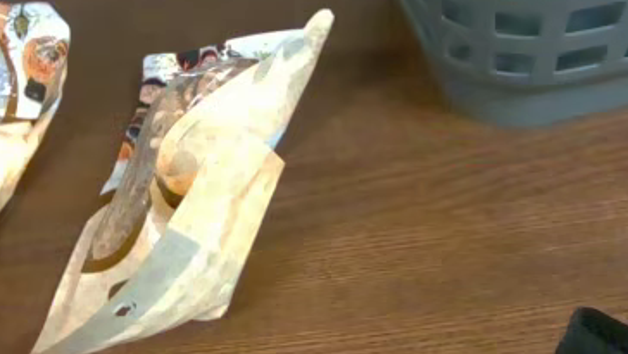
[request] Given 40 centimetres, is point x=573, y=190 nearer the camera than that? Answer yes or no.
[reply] yes
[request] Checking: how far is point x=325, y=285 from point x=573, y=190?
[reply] 12.4 centimetres
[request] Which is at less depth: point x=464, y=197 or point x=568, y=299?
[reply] point x=568, y=299
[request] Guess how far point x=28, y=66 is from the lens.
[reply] 29.1 centimetres
